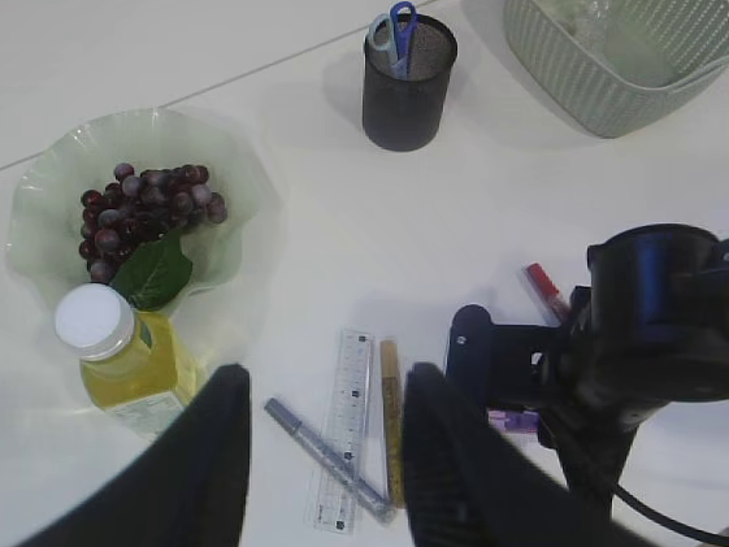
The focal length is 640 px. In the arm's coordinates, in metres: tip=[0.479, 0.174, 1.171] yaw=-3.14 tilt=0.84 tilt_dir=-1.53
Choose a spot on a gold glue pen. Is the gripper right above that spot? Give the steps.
Gold glue pen: pixel (391, 422)
Where the gripper would land: (337, 531)
Gap right in the image ≈ 0.044 m
Gap up in the image ≈ 0.079 m
Image right, in the arm's axes = (cos(yaw), sin(yaw)) = (cos(-3.14), sin(-3.14)) = (-1.000, -0.002)
Image up, in the arm's axes = (-sin(yaw), cos(yaw)) = (0.002, -1.000)
Move = gap right × image right + gap up × image up = 0.044 × (-1.000, -0.002) + 0.079 × (0.002, -1.000) = (-0.044, -0.079) m
New position = tip + move = (0.479, 0.174) + (-0.044, -0.079) = (0.435, 0.095) m
Distance to move = √((-0.044)² + (-0.079)²) = 0.090 m
Lined up (within 0.02 m)? 0.090 ≥ 0.02, so no
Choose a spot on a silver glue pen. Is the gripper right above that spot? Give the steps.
Silver glue pen: pixel (326, 460)
Where the gripper would land: (337, 531)
Gap right in the image ≈ -0.008 m
Gap up in the image ≈ 0.049 m
Image right, in the arm's axes = (cos(yaw), sin(yaw)) = (cos(-3.14), sin(-3.14)) = (-1.000, -0.002)
Image up, in the arm's axes = (-sin(yaw), cos(yaw)) = (0.002, -1.000)
Move = gap right × image right + gap up × image up = -0.008 × (-1.000, -0.002) + 0.049 × (0.002, -1.000) = (0.008, -0.049) m
New position = tip + move = (0.479, 0.174) + (0.008, -0.049) = (0.487, 0.125) m
Distance to move = √(0.008² + (-0.049)²) = 0.050 m
Lined up (within 0.02 m)? 0.050 ≥ 0.02, so no
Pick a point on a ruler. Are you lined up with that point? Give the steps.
Ruler: pixel (343, 422)
Where the gripper would land: (337, 531)
Gap right in the image ≈ 0.005 m
Gap up in the image ≈ 0.079 m
Image right, in the arm's axes = (cos(yaw), sin(yaw)) = (cos(-3.14), sin(-3.14)) = (-1.000, -0.002)
Image up, in the arm's axes = (-sin(yaw), cos(yaw)) = (0.002, -1.000)
Move = gap right × image right + gap up × image up = 0.005 × (-1.000, -0.002) + 0.079 × (0.002, -1.000) = (-0.005, -0.079) m
New position = tip + move = (0.479, 0.174) + (-0.005, -0.079) = (0.474, 0.095) m
Distance to move = √((-0.005)² + (-0.079)²) = 0.079 m
Lined up (within 0.02 m)? 0.079 ≥ 0.02, so no
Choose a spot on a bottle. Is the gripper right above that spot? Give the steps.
Bottle: pixel (126, 359)
Where the gripper would land: (337, 531)
Gap right in the image ≈ -0.123 m
Gap up in the image ≈ 0.083 m
Image right, in the arm's axes = (cos(yaw), sin(yaw)) = (cos(-3.14), sin(-3.14)) = (-1.000, -0.002)
Image up, in the arm's axes = (-sin(yaw), cos(yaw)) = (0.002, -1.000)
Move = gap right × image right + gap up × image up = -0.123 × (-1.000, -0.002) + 0.083 × (0.002, -1.000) = (0.123, -0.083) m
New position = tip + move = (0.479, 0.174) + (0.123, -0.083) = (0.602, 0.091) m
Distance to move = √(0.123² + (-0.083)²) = 0.148 m
Lined up (within 0.02 m)? 0.148 ≥ 0.02, so no
